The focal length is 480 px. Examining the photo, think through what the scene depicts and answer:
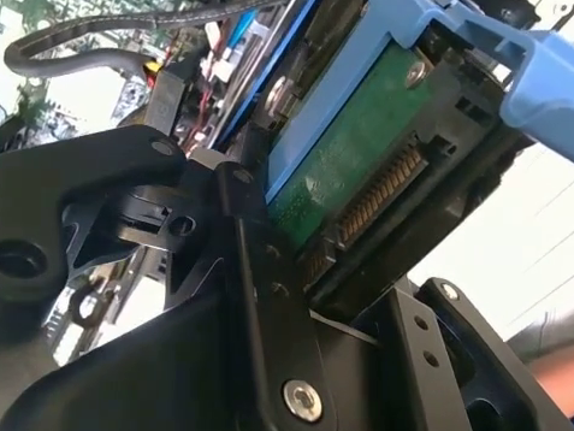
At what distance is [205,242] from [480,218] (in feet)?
1.109

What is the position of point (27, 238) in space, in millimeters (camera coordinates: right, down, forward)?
(-38, 3, 69)

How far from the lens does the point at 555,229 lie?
0.399m

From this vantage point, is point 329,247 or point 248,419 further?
point 329,247

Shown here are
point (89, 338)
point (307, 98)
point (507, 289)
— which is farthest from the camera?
point (507, 289)

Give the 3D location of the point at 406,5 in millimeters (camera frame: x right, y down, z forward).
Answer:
(26, -45, 100)

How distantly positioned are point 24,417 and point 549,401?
0.309 feet

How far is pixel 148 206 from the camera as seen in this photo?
4.00 inches

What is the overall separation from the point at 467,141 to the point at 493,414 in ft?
0.188

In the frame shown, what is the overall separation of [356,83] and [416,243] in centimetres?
4.0

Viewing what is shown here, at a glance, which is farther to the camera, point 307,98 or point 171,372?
point 307,98

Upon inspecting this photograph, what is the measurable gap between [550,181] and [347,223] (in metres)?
0.331

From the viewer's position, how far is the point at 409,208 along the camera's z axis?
0.302 ft

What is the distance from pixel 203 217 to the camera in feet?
0.350

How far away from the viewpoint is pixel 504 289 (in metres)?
0.445

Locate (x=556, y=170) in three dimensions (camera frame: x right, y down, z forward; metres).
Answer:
(0.204, -0.035, 0.364)

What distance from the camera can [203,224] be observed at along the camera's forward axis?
0.107m

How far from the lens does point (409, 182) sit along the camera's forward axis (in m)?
0.090

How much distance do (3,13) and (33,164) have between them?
0.937 ft

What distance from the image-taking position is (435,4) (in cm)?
9.6

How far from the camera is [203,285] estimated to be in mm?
95

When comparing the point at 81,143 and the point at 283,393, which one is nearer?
the point at 283,393

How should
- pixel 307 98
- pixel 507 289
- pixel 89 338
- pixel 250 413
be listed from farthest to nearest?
pixel 507 289, pixel 89 338, pixel 307 98, pixel 250 413
